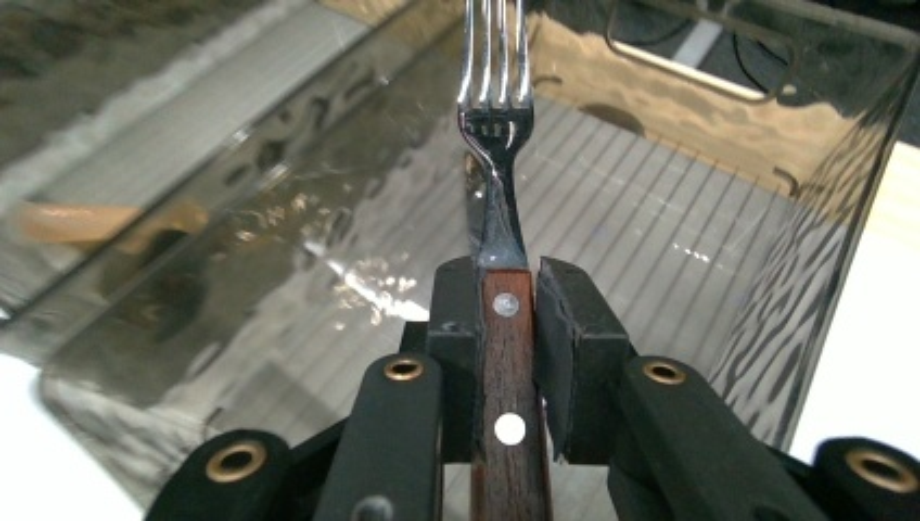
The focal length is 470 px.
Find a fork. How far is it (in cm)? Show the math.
Location: (493, 118)
Edges: (463, 134), (528, 134)
Apparent size = 528 − 463 = 65 px
Actual size ≈ 1.6 cm
Distance from the camera = focal length × actual size / apparent size = 470 × 1.6 / 65 = 11.6 cm
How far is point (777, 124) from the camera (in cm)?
21.9
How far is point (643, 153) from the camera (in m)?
0.244
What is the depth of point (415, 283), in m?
0.209
